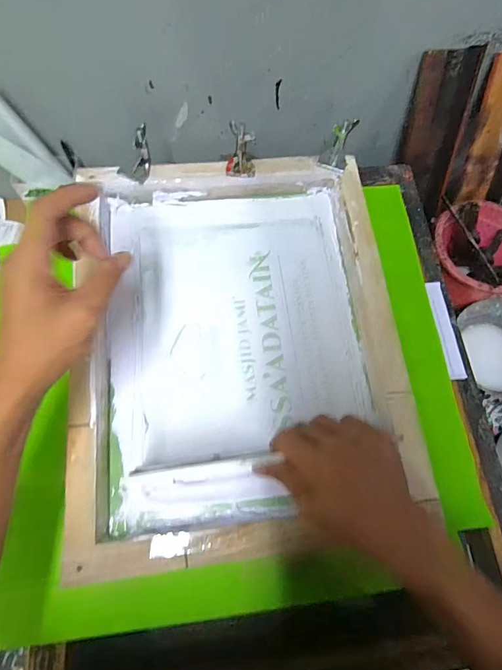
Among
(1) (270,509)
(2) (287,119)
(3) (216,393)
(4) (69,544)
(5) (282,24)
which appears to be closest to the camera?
(4) (69,544)

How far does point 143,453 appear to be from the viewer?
1.387ft

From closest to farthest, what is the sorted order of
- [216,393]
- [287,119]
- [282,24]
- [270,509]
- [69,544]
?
[69,544], [270,509], [216,393], [282,24], [287,119]

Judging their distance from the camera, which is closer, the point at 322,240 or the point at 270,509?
the point at 270,509

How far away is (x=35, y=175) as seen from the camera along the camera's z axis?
23.01 inches

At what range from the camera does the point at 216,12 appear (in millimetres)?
487

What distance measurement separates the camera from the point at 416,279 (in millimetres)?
512

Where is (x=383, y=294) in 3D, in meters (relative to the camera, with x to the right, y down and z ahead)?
(0.156, -0.048, 0.464)

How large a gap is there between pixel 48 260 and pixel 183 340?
0.706 feet

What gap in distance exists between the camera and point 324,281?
50.3cm

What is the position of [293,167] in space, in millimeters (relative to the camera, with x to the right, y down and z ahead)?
(57, -220, 519)

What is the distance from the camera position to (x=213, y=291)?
0.491 meters

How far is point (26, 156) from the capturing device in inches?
22.10

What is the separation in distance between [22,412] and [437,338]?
446 millimetres

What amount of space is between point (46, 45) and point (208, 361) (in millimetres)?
531

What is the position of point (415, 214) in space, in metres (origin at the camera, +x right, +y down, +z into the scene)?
(0.228, -0.167, 0.546)

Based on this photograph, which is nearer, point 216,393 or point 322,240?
point 216,393

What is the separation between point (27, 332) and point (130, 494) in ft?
0.700

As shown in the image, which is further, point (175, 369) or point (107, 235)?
point (107, 235)

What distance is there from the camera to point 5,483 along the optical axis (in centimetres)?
29.2

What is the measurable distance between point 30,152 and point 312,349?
48.7 centimetres

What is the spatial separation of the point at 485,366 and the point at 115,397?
550 mm

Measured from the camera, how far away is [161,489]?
15.99 inches
